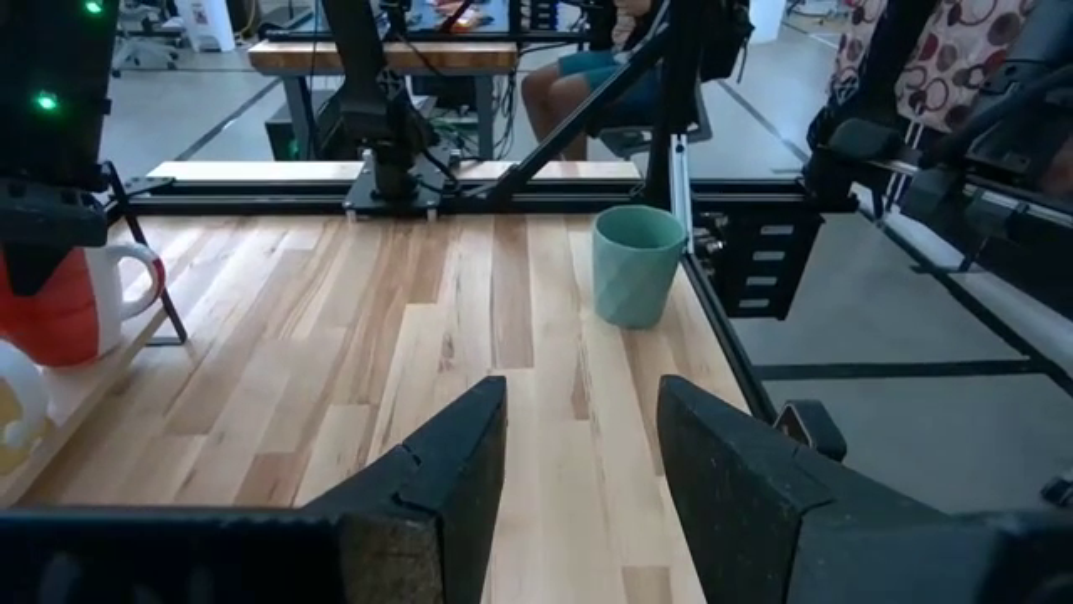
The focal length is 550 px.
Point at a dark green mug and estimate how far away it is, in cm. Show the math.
Position in the image: (639, 234)
Endpoints: (640, 205), (640, 328)
Size in pixels = 328 - 205 = 123 px
True size ~ 12.4 cm
Distance = focal length * true size / size in pixels = 550 * 12.4 / 123 = 55.4 cm
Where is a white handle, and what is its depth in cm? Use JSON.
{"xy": [124, 250], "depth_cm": 42.5}
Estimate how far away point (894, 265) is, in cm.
234.0
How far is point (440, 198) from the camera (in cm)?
73.7
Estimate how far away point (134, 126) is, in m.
3.64
